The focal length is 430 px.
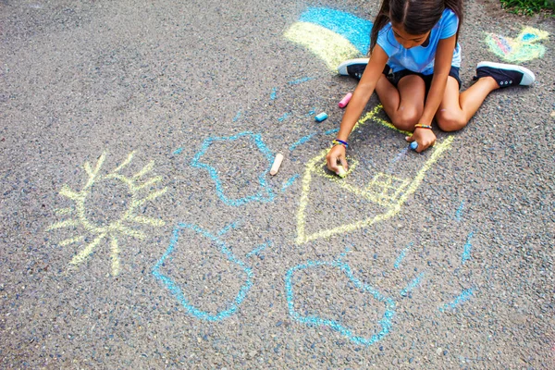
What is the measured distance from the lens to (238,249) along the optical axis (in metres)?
2.26

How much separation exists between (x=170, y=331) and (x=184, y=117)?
1515 millimetres

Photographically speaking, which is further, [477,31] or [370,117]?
[477,31]

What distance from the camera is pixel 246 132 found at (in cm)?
285

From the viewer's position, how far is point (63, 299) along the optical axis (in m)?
2.17

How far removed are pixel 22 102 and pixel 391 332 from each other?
10.2 ft

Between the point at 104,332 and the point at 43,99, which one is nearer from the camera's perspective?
the point at 104,332

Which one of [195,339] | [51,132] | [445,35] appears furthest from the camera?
[51,132]

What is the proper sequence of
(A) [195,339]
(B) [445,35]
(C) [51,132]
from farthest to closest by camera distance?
1. (C) [51,132]
2. (B) [445,35]
3. (A) [195,339]

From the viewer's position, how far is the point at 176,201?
2.51m

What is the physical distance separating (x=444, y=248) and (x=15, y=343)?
2.14m

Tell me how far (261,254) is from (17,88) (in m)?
2.60

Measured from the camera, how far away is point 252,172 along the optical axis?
103 inches

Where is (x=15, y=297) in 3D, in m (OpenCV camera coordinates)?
(-1.34, 0.57, 2.21)

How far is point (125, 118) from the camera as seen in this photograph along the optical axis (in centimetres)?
305

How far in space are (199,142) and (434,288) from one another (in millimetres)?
1654

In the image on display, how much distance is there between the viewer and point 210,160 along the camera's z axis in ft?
8.86

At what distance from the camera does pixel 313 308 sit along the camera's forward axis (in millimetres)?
2031

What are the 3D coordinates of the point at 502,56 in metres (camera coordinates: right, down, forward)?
(1.67, -0.95, 3.20)

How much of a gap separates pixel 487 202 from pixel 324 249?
36.8 inches

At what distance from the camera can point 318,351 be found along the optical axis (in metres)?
1.91

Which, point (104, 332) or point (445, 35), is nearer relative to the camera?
point (104, 332)

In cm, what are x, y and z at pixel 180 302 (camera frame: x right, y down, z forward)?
(-47, 57, 210)
